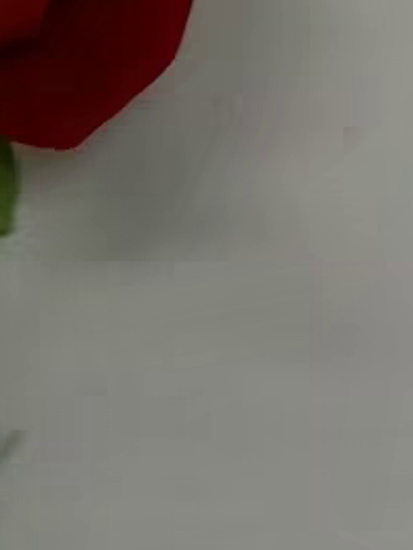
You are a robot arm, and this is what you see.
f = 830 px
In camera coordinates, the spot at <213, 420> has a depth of 6 in.
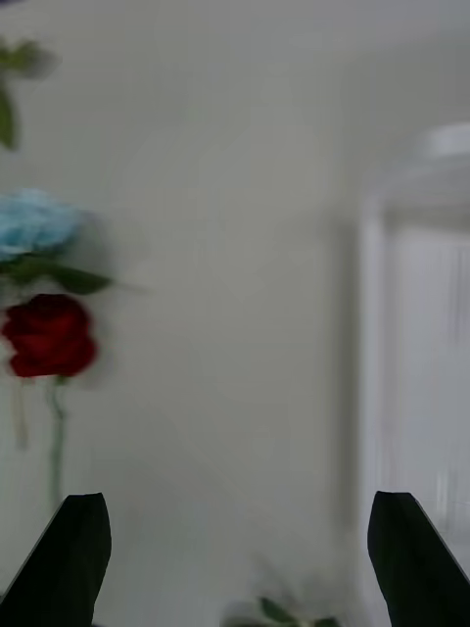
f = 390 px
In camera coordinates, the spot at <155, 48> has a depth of 14 in.
